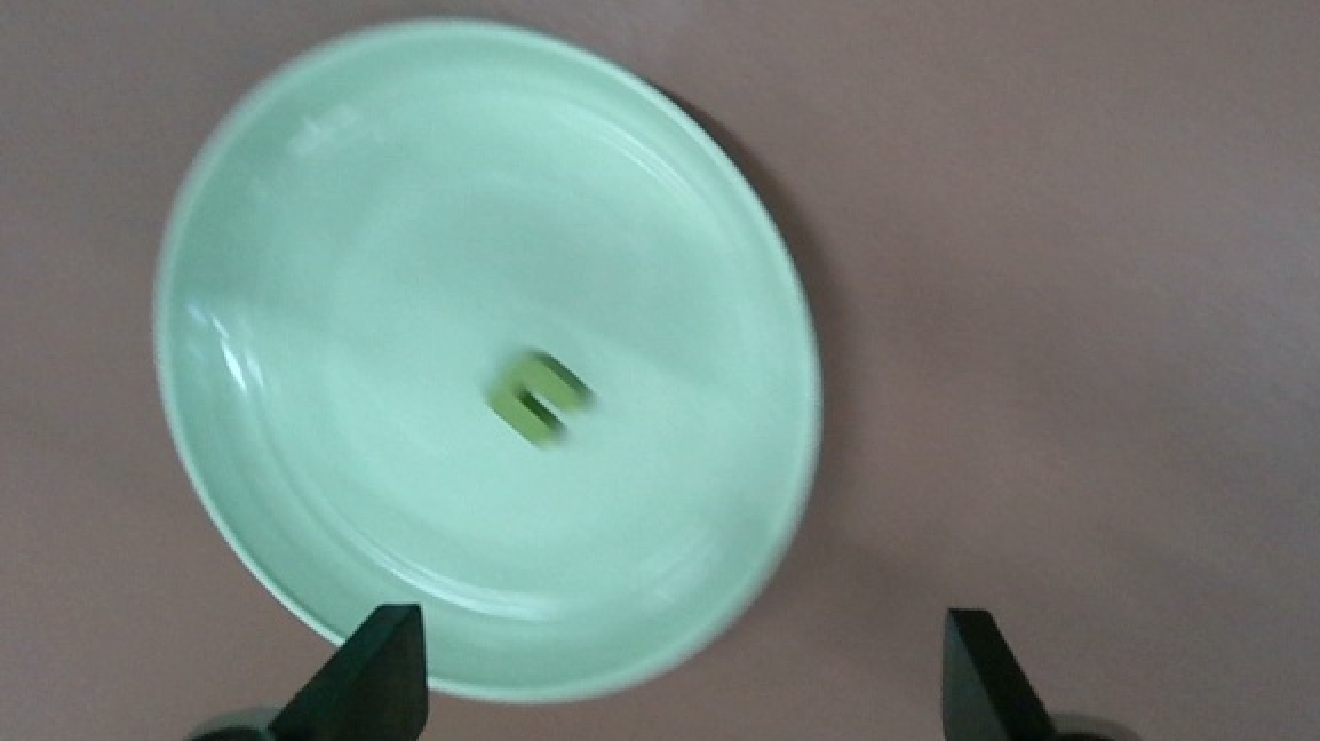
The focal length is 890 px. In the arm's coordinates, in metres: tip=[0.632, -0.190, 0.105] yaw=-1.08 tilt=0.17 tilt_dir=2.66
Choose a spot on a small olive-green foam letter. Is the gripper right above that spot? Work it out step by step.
Small olive-green foam letter: pixel (536, 394)
Spot straight below the gripper: (748, 480)
Error right in the picture ≈ -0.066 m
Error up in the picture ≈ 0.021 m
Picture right, in the arm's axes = (cos(yaw), sin(yaw)) = (cos(-1.08), sin(-1.08)) = (0.471, -0.882)
Picture up, in the arm's axes = (-sin(yaw), cos(yaw)) = (0.882, 0.471)
Move = error right · picture right + error up · picture up = -0.066 · (0.471, -0.882) + 0.021 · (0.882, 0.471) = (-0.013, 0.068) m
Goal = tip + move = (0.632, -0.190) + (-0.013, 0.068) = (0.619, -0.122) m
Distance to move = √((-0.013)² + 0.068²) = 0.069 m
Lined up (within 0.02 m)? 0.069 ≥ 0.02, so no
